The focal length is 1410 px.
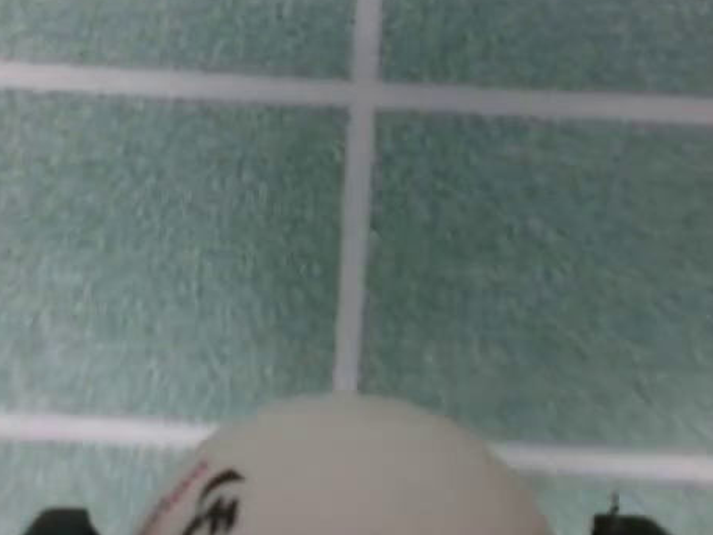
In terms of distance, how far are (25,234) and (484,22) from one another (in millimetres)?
55

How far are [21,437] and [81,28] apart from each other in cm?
4.6

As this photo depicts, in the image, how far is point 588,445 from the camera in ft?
0.52

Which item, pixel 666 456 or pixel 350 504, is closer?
pixel 350 504

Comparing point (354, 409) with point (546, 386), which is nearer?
point (354, 409)

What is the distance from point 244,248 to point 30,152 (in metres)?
0.03

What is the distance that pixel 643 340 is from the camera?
0.15 metres

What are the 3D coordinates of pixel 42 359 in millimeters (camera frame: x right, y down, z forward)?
(-35, 10, 156)

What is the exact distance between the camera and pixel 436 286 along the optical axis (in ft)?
0.50

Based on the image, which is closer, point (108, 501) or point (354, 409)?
point (354, 409)

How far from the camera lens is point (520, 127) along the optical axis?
15.0cm

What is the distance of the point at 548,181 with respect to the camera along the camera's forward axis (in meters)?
0.15

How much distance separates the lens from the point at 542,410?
15.6 cm

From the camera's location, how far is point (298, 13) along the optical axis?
148 mm

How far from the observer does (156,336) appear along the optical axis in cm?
15.5

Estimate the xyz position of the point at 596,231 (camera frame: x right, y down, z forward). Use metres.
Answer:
(0.026, -0.004, 0.152)

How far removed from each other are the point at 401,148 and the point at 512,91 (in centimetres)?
1.3

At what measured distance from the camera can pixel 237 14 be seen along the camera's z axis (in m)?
0.15

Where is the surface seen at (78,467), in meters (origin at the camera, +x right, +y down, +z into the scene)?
(-0.031, 0.023, 0.158)
